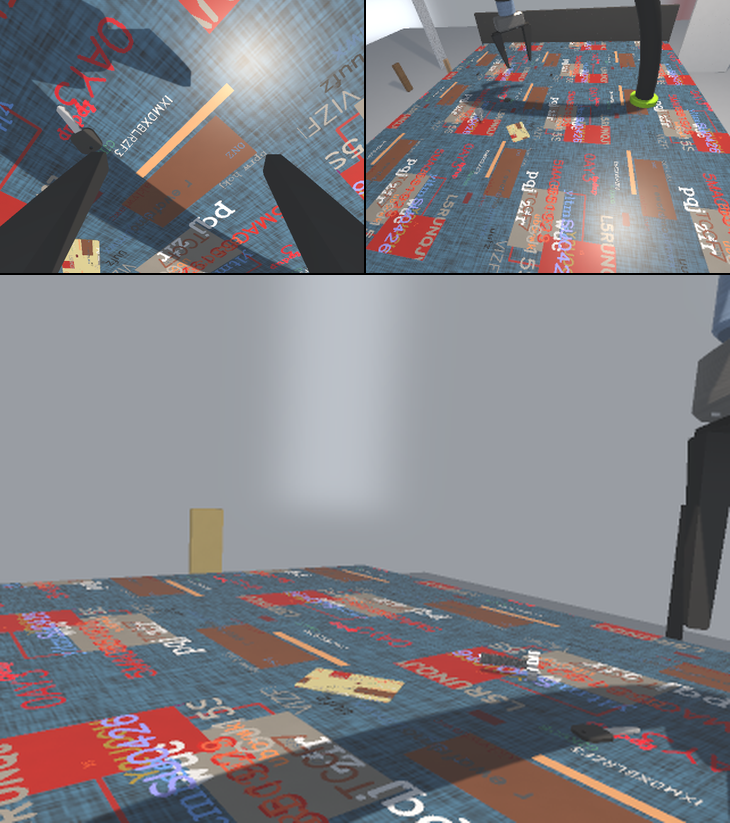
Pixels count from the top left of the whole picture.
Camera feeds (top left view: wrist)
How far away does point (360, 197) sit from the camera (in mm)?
283

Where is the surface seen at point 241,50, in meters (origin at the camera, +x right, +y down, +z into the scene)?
(0.051, -0.074, 0.190)

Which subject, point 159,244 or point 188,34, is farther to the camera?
point 159,244

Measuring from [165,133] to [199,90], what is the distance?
56 mm

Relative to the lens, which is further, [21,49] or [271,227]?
[271,227]

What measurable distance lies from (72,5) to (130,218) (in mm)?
234

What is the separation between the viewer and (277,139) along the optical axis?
0.772 ft

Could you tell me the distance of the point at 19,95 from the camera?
0.201 metres

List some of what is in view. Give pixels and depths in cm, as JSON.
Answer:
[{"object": "key", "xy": [79, 134], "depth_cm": 21.9}, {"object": "card", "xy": [82, 257], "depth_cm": 31.8}]

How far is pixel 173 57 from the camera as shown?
19.0cm

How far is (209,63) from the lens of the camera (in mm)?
194

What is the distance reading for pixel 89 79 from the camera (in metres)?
0.196

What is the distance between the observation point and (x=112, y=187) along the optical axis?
0.258m

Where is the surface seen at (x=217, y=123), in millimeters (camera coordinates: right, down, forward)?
(36, -13, 223)

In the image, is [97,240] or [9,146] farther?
[97,240]

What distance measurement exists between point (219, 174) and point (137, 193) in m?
0.099

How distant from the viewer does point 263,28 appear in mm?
182

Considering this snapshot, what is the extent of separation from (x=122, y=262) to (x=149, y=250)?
0.160ft
